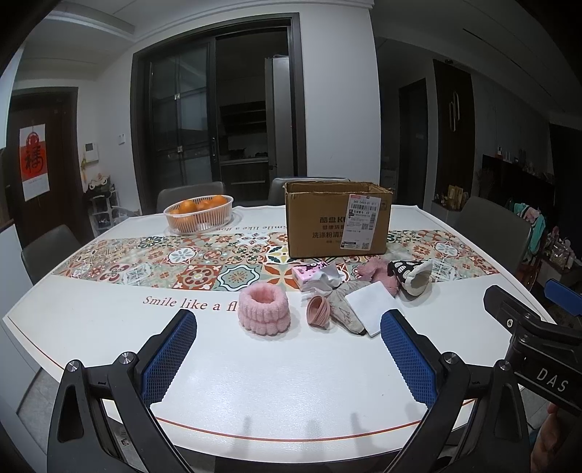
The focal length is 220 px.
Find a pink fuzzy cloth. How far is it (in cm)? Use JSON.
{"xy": [263, 304], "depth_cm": 29.2}
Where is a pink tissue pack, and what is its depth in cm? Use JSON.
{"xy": [302, 273], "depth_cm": 39.6}
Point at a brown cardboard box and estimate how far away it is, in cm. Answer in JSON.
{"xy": [316, 206], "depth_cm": 44.5}
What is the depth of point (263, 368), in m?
0.252
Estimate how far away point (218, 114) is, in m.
1.531
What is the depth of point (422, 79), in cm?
195.5
